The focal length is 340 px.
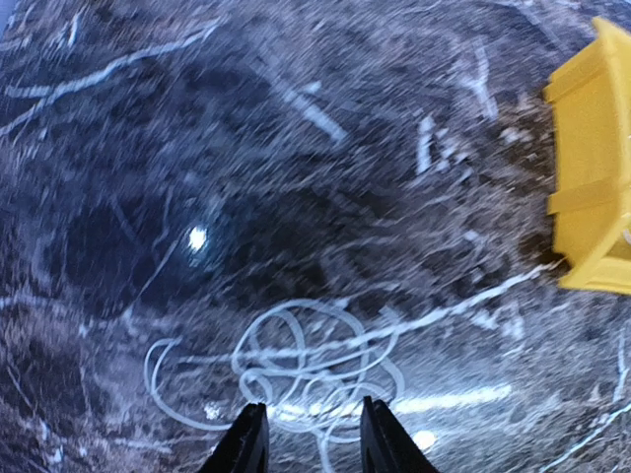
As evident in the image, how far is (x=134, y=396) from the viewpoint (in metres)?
0.193

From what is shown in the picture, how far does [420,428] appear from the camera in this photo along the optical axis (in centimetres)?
18.9

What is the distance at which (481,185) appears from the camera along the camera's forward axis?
0.662 feet

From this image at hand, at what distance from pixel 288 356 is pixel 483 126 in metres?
0.200

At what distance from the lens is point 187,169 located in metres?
0.206

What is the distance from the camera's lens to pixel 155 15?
21.8cm

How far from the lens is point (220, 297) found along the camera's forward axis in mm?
199

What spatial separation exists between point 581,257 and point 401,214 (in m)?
0.121

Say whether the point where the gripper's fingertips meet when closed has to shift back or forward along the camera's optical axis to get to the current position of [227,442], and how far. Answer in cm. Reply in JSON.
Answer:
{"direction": "back", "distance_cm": 2.3}

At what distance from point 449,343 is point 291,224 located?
12.4cm

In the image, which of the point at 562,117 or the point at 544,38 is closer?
the point at 562,117

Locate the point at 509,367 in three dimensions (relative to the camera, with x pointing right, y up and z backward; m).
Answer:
(0.138, -0.088, -0.191)

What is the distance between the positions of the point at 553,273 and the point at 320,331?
6.69 inches

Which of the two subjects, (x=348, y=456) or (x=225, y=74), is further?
(x=225, y=74)

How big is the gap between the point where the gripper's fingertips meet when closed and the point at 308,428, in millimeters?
118

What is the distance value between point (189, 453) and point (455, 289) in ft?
0.684

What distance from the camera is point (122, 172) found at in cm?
20.6

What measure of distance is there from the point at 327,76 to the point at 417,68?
65 millimetres

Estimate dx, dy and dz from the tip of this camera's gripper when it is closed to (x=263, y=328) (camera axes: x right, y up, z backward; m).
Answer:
(-0.029, 0.000, -0.104)

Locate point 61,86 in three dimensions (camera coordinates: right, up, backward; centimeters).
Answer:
(-20.9, 12.9, -21.4)

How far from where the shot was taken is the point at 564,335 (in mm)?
192

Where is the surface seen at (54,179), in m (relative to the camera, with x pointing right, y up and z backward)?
(-0.194, 0.044, -0.207)

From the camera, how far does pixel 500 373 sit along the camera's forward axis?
191 mm

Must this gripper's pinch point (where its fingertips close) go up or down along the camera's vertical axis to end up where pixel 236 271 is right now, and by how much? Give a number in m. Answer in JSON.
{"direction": "up", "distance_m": 0.034}
